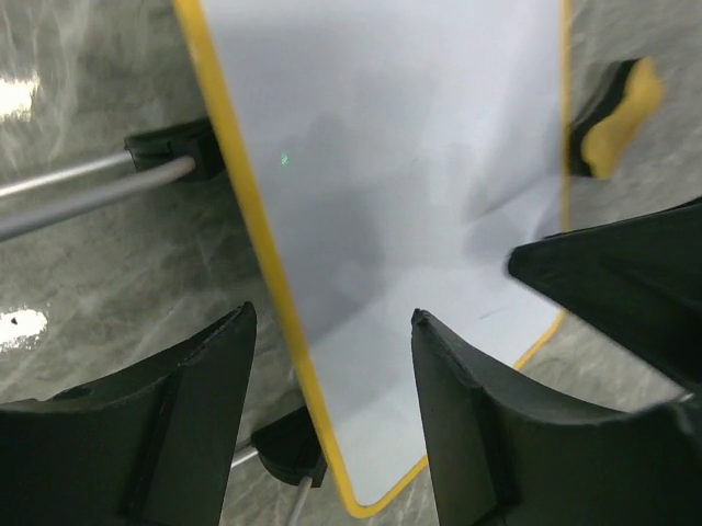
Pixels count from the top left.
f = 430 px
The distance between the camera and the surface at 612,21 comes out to 25.6 cm.
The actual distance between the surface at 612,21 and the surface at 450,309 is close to 20.3 cm.
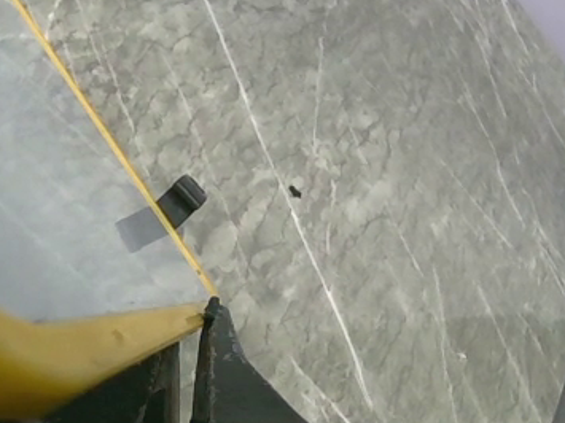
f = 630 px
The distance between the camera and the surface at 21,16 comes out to 26.3 cm.
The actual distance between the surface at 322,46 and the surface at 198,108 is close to 12.4 cm.
